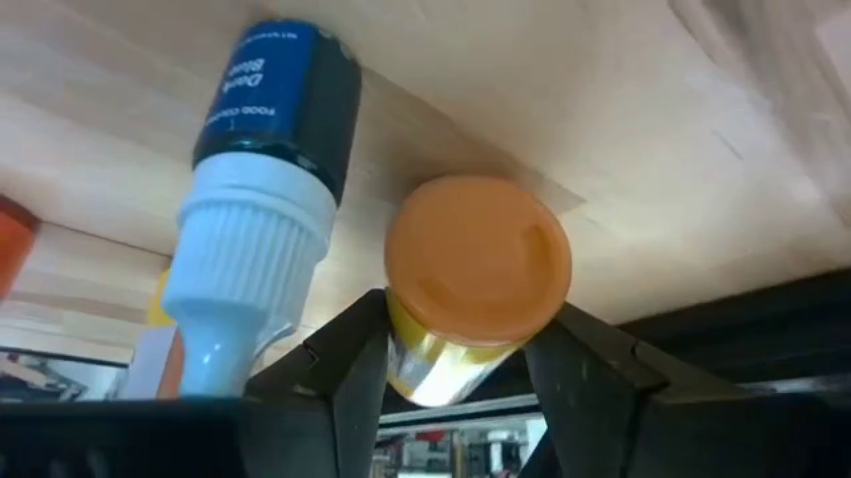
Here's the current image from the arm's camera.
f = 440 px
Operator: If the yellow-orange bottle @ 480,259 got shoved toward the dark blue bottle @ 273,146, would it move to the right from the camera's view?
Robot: no
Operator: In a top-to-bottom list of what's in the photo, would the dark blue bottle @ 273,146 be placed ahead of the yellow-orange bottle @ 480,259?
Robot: yes
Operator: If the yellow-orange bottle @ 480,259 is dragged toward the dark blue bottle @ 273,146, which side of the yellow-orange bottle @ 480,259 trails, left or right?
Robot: right
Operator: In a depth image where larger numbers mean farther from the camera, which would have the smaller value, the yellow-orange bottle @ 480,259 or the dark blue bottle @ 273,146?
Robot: the dark blue bottle
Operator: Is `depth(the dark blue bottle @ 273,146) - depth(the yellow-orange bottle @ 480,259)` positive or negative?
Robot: negative
